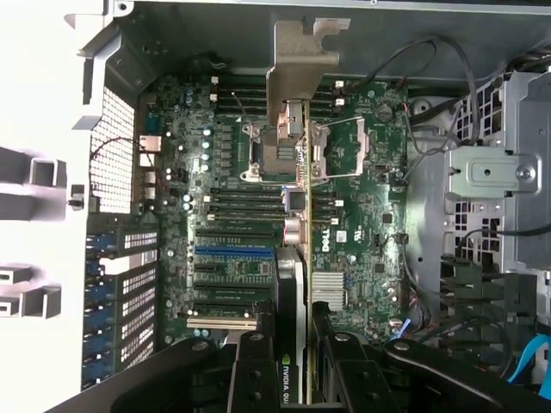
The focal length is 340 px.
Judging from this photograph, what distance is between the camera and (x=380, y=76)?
0.391m

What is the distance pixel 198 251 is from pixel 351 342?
301 millimetres

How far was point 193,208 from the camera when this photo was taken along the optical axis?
1.291ft

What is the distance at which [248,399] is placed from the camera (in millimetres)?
73

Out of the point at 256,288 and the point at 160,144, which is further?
the point at 256,288

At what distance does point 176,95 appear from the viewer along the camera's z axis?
39.9 cm

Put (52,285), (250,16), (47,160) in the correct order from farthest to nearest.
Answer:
(52,285)
(47,160)
(250,16)

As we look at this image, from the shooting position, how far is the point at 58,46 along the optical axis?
0.420m

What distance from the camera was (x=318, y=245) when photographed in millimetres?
394

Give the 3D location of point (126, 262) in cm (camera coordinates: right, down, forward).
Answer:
(-13.4, 4.7, 30.4)

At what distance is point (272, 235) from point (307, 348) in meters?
0.256

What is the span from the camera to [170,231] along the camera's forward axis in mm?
394

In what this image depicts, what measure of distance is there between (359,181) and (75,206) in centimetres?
28.9

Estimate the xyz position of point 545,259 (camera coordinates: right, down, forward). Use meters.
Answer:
(0.258, 0.046, 0.319)

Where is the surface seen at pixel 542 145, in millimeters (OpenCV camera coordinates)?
(257, -62, 321)

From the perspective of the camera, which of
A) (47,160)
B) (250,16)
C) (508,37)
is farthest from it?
(47,160)

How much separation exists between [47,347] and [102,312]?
0.666 ft

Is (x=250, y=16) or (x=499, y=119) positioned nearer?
(x=250, y=16)

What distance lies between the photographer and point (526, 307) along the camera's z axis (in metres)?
0.314

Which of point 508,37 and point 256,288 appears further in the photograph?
point 256,288

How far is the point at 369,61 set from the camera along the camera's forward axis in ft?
1.176

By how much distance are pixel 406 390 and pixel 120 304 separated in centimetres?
26.2

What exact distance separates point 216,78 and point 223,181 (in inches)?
4.53
